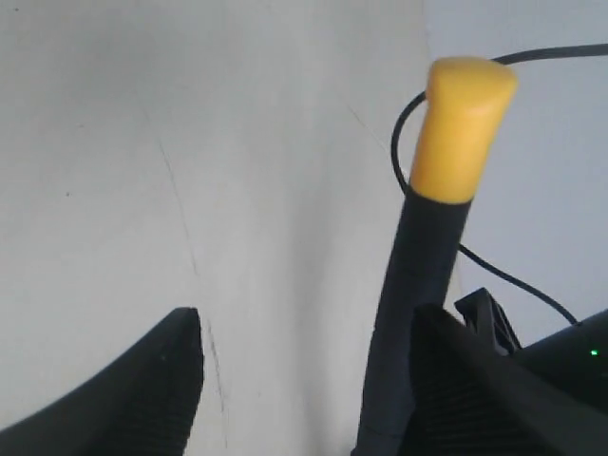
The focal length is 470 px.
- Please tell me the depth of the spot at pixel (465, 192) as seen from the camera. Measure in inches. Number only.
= 4.7
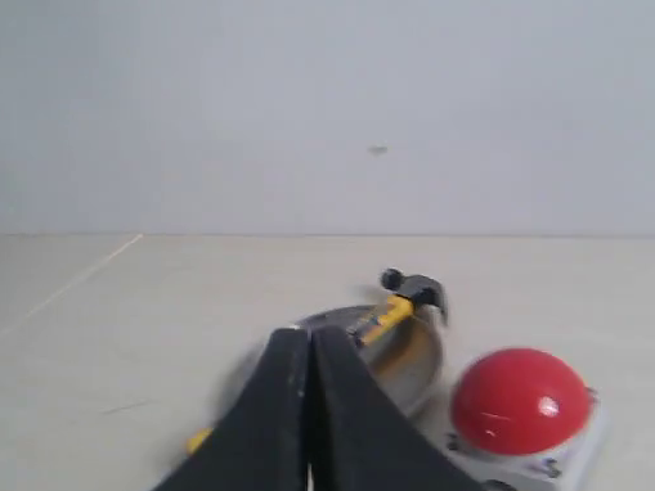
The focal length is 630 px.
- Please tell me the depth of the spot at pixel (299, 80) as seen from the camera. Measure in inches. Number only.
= 28.8
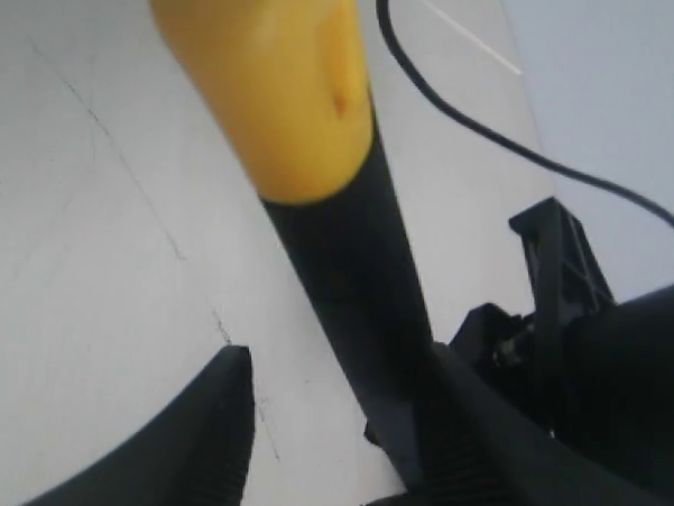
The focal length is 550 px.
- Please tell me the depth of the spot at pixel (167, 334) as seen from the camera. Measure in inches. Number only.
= 8.4
